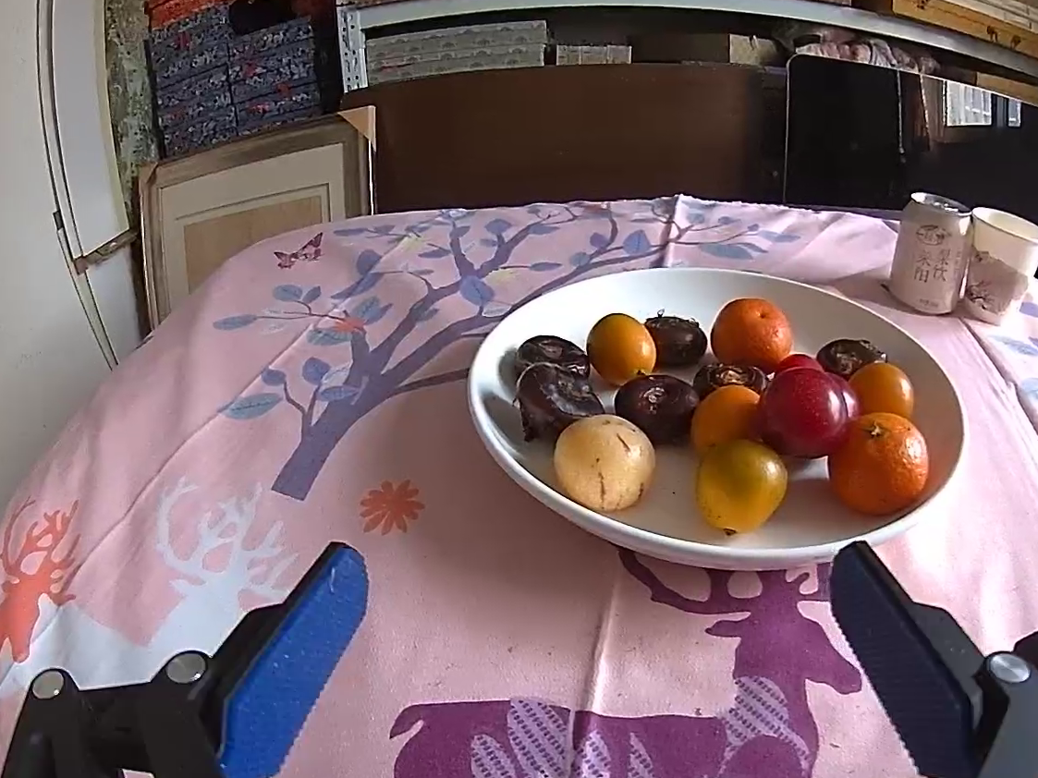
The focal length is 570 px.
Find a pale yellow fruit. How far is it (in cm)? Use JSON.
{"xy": [602, 455], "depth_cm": 22.1}
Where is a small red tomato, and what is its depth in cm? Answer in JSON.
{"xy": [801, 410], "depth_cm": 21.3}
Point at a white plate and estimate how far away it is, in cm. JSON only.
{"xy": [812, 523], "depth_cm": 22.5}
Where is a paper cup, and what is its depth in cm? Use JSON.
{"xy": [1007, 243], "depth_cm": 34.8}
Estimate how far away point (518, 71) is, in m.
1.029
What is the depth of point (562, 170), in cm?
111.4
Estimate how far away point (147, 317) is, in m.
1.140
